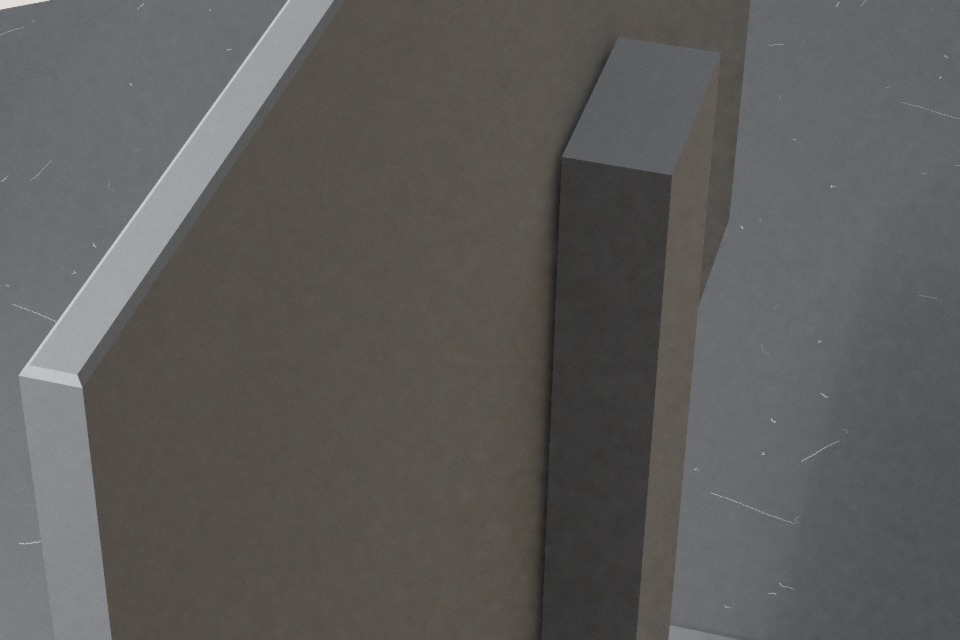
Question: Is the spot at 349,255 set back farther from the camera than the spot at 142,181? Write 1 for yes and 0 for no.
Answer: 0

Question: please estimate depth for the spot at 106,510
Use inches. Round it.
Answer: Approximately 11 in.

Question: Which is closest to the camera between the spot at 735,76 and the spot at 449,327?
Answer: The spot at 449,327.

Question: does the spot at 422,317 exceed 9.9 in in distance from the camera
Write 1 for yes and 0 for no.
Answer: 1

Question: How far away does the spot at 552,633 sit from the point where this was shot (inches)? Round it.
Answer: Around 24 in.

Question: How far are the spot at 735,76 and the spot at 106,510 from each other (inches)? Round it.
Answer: It comes to 22 in.

